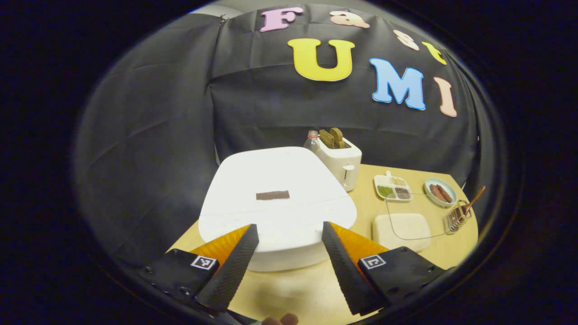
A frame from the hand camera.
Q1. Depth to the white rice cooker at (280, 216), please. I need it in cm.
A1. 18.7cm

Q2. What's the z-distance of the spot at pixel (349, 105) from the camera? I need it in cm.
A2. 64.7cm

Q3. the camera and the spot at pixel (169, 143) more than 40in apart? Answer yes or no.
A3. No

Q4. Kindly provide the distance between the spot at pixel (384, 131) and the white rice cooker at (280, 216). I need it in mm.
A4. 773mm

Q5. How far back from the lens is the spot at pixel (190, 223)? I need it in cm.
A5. 67.2cm

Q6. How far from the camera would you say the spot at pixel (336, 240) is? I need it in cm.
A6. 10.3cm

